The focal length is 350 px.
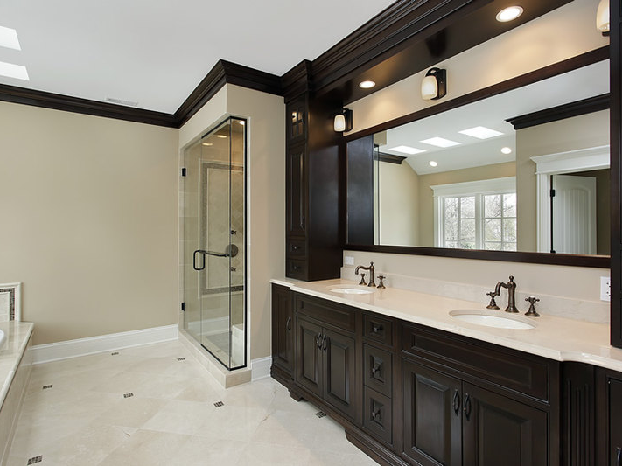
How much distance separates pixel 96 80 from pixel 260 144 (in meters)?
1.67

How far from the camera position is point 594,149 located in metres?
1.73

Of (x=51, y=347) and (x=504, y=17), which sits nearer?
(x=504, y=17)

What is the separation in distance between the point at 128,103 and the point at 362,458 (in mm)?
3983

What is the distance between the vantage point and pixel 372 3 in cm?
212

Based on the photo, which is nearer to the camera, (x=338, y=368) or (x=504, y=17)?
(x=504, y=17)

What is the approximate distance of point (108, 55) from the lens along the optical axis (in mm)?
2716

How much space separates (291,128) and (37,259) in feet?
9.56

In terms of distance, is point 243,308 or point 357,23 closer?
point 357,23

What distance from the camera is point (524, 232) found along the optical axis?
6.56 feet

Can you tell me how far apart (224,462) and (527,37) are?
116 inches

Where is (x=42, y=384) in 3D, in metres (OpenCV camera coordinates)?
(-2.37, 1.34, 2.96)

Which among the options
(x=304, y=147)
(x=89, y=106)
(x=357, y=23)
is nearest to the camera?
(x=357, y=23)

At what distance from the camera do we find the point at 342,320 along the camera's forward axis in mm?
2318

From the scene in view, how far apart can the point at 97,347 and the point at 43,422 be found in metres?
1.46

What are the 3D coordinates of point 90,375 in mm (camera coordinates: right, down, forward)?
(-2068, 1336, 3158)

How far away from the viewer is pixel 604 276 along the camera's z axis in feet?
5.56

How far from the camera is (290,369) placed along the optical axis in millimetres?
2903

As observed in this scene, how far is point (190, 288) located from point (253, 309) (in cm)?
137

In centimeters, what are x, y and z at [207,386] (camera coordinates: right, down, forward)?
(-89, 133, 295)

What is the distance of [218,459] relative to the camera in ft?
6.63

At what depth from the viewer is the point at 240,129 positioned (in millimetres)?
3132

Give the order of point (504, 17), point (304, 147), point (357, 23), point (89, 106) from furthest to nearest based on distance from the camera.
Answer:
1. point (89, 106)
2. point (304, 147)
3. point (357, 23)
4. point (504, 17)
